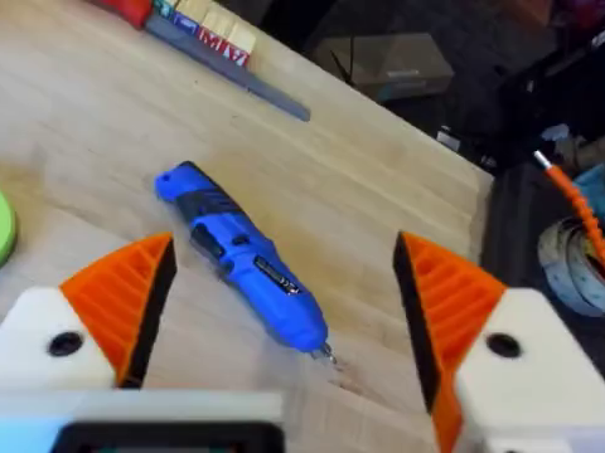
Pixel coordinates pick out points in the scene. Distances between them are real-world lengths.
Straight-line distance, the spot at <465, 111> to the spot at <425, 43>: 1.3 ft.
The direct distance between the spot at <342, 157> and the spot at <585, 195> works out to 5.6 ft.
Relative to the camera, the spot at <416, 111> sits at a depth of 6.9 ft.
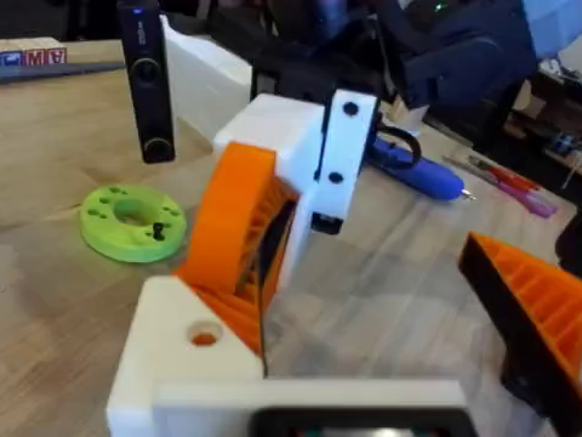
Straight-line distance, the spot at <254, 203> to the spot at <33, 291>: 0.8 ft.
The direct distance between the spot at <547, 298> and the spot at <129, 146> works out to 1.5 ft.
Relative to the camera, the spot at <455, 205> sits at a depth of 2.2 ft.
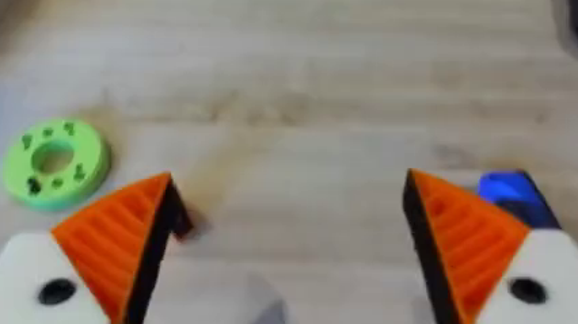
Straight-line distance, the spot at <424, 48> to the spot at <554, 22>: 0.5 ft.
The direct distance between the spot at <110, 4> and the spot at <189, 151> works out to 0.8 ft.
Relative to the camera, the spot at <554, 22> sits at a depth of 1.8 ft.
